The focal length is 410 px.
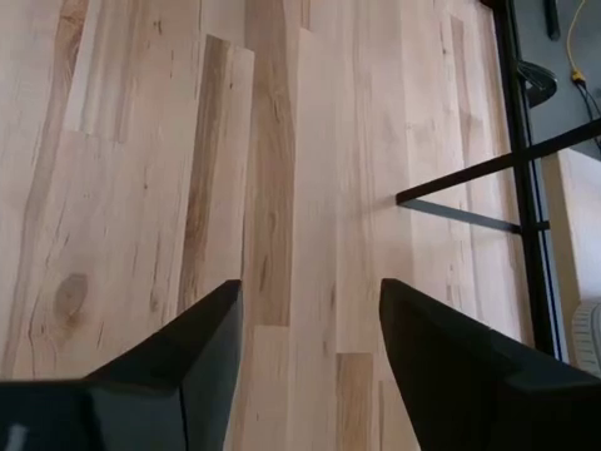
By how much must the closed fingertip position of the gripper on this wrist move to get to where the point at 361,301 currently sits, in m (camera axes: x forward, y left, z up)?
(0.243, -0.047, -0.046)

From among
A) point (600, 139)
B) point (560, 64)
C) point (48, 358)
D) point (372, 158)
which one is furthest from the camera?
point (560, 64)

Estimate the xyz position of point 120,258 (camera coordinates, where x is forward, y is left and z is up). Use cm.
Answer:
(25.8, 11.7, -2.2)

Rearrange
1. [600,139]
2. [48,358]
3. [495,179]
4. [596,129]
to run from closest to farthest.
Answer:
[48,358] → [596,129] → [600,139] → [495,179]

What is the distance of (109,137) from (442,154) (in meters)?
0.342

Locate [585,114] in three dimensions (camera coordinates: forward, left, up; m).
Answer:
(2.756, -1.871, 0.731)

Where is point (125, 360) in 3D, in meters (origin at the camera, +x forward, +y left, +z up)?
(0.062, 0.028, -0.021)

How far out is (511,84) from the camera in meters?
0.549

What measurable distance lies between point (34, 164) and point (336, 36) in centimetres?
30.4

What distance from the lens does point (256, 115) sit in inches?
13.32

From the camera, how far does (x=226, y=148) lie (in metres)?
0.317

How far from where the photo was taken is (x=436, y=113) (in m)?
0.467

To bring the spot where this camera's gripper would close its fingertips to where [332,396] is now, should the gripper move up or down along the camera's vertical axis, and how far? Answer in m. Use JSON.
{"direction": "down", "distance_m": 0.114}

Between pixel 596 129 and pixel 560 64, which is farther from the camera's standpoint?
pixel 560 64

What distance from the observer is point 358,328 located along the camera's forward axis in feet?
1.129

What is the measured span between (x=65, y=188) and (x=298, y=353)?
20.1 cm

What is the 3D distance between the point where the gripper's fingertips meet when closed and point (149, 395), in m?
0.067

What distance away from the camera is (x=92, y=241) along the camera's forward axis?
25.1 cm

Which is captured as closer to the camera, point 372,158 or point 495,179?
point 372,158

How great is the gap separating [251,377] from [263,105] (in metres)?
0.218

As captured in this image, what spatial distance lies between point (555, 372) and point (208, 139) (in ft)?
0.938

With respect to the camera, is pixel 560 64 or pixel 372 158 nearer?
pixel 372 158

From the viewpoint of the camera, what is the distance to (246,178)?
32.0 centimetres

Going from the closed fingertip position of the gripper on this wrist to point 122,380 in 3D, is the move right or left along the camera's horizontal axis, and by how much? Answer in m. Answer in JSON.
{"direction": "left", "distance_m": 0.029}

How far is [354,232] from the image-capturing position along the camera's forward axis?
365mm

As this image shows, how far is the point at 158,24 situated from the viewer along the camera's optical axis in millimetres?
310

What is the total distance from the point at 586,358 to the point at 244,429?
0.682ft
